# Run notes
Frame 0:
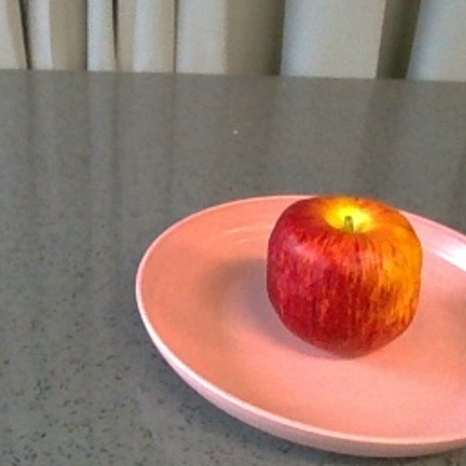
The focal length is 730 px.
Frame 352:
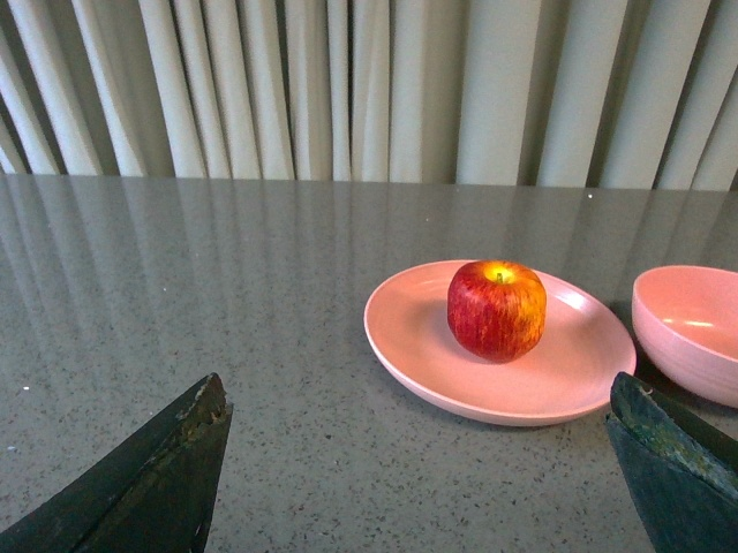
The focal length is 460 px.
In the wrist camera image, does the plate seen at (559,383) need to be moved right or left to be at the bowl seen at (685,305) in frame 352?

right

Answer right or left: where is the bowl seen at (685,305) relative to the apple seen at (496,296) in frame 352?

right

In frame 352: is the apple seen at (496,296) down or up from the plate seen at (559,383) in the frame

up

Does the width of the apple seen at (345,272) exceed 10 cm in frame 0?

no

